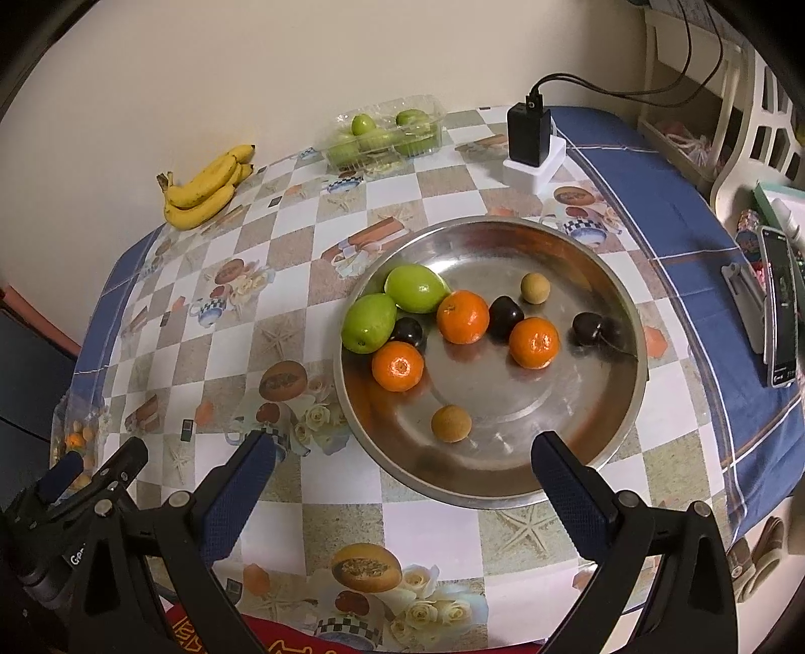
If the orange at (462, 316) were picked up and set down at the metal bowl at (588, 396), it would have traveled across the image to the right.
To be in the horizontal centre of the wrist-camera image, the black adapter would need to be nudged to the left.
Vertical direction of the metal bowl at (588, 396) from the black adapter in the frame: down
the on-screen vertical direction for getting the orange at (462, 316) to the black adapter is up
